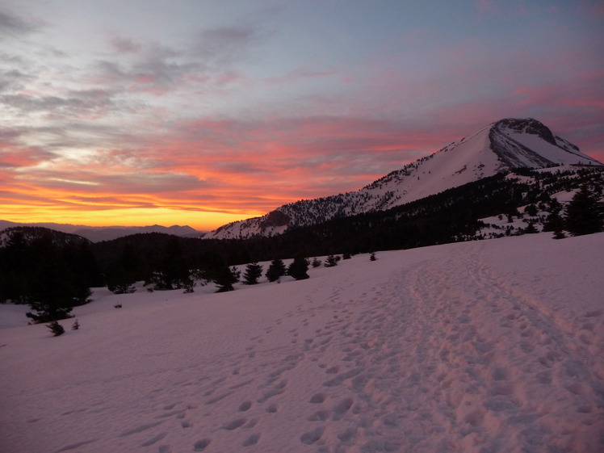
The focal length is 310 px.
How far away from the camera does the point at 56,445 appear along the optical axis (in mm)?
4738

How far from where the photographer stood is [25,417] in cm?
580

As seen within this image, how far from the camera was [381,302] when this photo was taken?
11.4m

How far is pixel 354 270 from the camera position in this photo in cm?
2294

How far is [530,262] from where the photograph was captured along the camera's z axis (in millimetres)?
14781

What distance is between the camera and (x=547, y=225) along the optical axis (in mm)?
42312

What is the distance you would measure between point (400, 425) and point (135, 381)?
5736mm

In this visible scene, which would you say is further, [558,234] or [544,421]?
[558,234]

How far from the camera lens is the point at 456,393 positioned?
498 cm

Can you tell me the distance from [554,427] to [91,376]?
9.22 meters

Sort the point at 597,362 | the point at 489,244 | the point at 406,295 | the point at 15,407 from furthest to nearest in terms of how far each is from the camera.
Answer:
the point at 489,244 → the point at 406,295 → the point at 15,407 → the point at 597,362

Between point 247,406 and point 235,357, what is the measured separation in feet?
8.15

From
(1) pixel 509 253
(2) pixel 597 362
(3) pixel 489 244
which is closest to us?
(2) pixel 597 362

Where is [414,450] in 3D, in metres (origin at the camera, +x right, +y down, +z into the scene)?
(1.42, 2.82, 3.88)

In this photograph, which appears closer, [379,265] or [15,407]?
[15,407]

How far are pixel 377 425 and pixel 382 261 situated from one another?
2469 centimetres

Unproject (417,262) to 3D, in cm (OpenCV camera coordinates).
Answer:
(857, 265, 2295)

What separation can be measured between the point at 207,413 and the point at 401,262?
2156 cm

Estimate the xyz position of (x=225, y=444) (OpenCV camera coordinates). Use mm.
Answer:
(-1057, 3019, 4266)

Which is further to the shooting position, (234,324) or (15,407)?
(234,324)

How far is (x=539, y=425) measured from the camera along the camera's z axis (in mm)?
4031

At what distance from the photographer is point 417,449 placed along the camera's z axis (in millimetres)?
3883

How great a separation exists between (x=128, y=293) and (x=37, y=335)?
21.7 m
